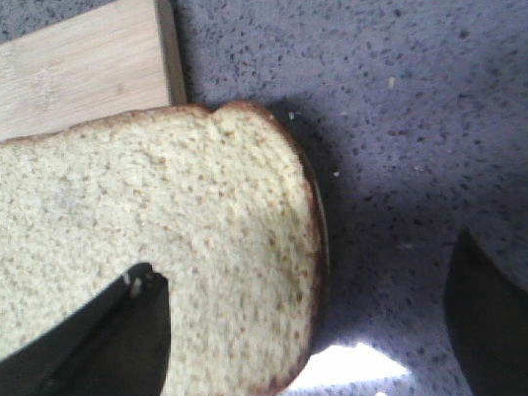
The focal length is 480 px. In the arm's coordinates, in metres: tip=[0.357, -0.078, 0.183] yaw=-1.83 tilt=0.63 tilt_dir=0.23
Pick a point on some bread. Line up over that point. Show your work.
Bread: at (160, 203)
Where the gripper would land: (370, 278)
Error right in the image ≈ -0.074 m
Error up in the image ≈ 0.029 m
Image right, in the arm's axes = (cos(yaw), sin(yaw)) = (cos(-1.83), sin(-1.83)) = (-0.256, -0.967)
Image up, in the arm's axes = (-sin(yaw), cos(yaw)) = (0.967, -0.256)
Move = error right × image right + error up × image up = -0.074 × (-0.256, -0.967) + 0.029 × (0.967, -0.256) = (0.047, 0.064) m
Goal = tip + move = (0.357, -0.078) + (0.047, 0.064) = (0.404, -0.014) m
Distance to move = √(0.047² + 0.064²) = 0.079 m
Lined up to begin with (within 0.02 m)? 0.079 ≥ 0.02, so no
